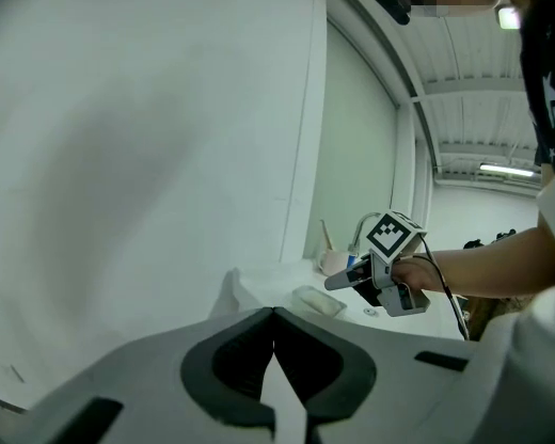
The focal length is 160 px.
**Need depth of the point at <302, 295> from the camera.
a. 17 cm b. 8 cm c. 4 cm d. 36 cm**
d

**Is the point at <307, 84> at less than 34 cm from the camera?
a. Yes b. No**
b

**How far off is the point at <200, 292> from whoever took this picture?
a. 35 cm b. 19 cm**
a

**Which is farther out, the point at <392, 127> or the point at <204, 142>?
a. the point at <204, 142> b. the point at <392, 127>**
b

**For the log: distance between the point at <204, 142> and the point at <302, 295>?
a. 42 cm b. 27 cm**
a

